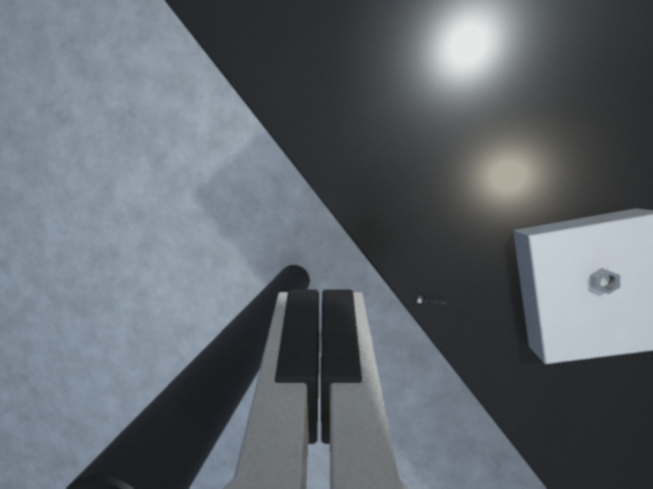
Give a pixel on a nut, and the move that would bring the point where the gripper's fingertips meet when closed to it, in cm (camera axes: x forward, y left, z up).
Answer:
(611, 283), offset (11.3, -17.2, -0.1)

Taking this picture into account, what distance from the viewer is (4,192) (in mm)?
1151

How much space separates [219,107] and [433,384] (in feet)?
3.177

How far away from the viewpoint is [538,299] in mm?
240

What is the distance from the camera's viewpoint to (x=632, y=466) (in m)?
0.279

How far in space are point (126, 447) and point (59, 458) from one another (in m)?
1.304

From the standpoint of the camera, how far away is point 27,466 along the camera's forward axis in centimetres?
131.7

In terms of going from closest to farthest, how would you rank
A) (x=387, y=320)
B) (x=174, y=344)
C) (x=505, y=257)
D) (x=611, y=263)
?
(x=611, y=263) → (x=505, y=257) → (x=387, y=320) → (x=174, y=344)

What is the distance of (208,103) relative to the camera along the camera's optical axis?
3.394 feet

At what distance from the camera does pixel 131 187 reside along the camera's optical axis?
1.102m

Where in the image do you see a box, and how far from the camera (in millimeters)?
(568, 291), 237 millimeters

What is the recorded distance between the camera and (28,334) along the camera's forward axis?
1227mm

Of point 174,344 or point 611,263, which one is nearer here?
point 611,263

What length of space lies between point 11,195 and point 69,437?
2.634 ft

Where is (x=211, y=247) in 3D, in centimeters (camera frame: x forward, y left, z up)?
(110.3, 32.9, -0.7)

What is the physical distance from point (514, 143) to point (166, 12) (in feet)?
3.528

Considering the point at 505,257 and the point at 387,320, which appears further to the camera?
the point at 387,320

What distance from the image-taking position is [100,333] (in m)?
1.195

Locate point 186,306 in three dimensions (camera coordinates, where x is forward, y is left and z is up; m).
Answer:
(1.144, 0.417, -0.183)
